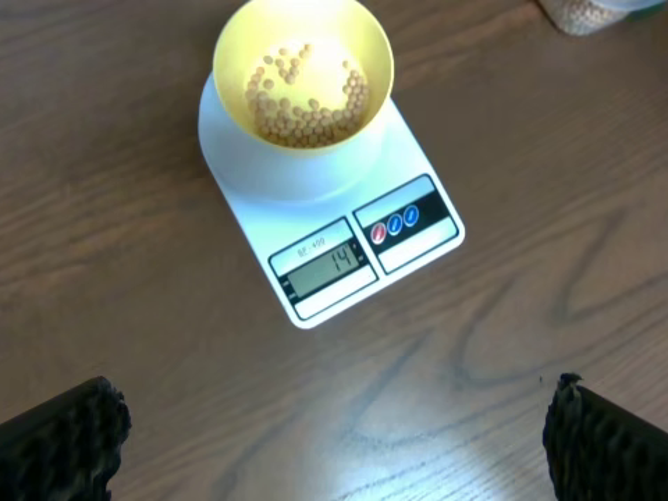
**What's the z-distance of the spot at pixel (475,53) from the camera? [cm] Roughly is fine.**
39 cm.

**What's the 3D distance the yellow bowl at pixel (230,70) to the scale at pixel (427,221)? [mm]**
181 mm.

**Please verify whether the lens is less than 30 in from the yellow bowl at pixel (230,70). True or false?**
True.

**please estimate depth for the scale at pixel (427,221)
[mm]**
349 mm.

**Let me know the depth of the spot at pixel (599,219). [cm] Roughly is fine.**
37 cm.

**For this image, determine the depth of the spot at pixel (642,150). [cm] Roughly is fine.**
38 cm.

